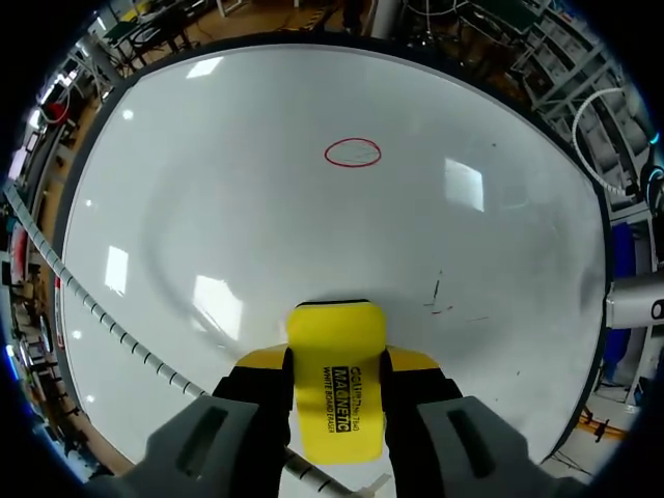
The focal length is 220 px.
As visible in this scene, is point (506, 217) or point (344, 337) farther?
point (506, 217)

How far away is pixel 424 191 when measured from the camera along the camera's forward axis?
0.143 metres

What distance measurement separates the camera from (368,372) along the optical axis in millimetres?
93

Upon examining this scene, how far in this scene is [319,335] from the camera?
0.097 meters

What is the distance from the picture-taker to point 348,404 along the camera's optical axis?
0.293 feet

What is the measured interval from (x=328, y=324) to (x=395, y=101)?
0.605 feet

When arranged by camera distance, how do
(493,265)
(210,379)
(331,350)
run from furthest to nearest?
(493,265), (210,379), (331,350)

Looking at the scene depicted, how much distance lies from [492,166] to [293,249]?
18.7 centimetres

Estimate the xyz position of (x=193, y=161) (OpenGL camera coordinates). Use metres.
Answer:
(-0.115, 0.074, -0.136)

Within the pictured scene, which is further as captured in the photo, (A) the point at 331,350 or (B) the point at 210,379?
(B) the point at 210,379

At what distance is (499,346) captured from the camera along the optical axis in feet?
0.435

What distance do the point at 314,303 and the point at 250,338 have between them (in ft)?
0.161

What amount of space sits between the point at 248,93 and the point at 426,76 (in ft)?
0.603

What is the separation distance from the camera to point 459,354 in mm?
130

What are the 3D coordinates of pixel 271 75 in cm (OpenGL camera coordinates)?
(-6.4, 17.2, -15.1)

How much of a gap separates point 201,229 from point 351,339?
0.395 ft

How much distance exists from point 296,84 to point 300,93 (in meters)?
0.016

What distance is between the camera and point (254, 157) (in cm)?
13.9

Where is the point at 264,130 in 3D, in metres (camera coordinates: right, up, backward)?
(-0.056, 0.095, -0.142)

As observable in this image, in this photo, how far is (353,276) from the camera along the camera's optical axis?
13.3cm

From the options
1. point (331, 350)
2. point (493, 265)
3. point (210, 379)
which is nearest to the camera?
point (331, 350)

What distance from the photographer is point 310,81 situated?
15.1 centimetres

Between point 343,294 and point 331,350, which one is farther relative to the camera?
point 343,294
